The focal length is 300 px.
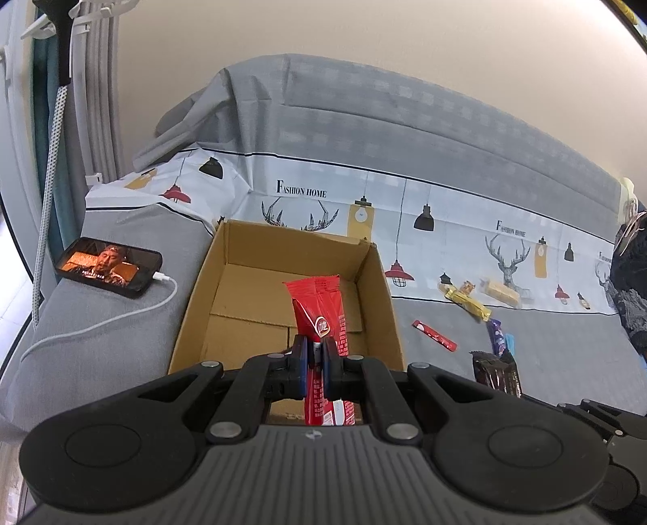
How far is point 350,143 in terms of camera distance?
660 millimetres

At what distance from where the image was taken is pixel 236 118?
613 mm

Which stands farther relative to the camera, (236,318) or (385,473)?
(236,318)

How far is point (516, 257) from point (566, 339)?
295 millimetres

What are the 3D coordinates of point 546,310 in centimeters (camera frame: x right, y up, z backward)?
(68.9, -12.4, -69.4)

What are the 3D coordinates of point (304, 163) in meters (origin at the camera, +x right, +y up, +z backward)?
(-0.025, 0.246, -0.669)

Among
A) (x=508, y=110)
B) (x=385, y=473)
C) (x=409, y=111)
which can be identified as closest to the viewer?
(x=385, y=473)

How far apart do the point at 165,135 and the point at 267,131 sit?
243 millimetres

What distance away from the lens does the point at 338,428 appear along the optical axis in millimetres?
60

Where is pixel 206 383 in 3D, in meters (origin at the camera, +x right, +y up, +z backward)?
(-0.032, -0.033, -0.079)

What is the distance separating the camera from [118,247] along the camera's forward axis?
1.161 feet

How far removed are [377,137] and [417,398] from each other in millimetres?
683

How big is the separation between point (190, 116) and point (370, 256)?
0.509 m

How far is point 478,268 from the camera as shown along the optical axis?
742 millimetres

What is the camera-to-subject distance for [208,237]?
19.00 inches

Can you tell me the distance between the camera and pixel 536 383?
0.502 metres

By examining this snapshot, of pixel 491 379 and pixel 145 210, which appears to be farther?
pixel 145 210

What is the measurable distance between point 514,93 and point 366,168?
60.9 cm

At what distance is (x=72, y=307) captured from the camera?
0.898 ft

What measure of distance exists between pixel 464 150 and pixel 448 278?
340mm

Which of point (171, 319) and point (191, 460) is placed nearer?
point (191, 460)

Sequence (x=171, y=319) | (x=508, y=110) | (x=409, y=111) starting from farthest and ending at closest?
(x=508, y=110) → (x=409, y=111) → (x=171, y=319)

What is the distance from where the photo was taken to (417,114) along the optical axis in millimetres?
635
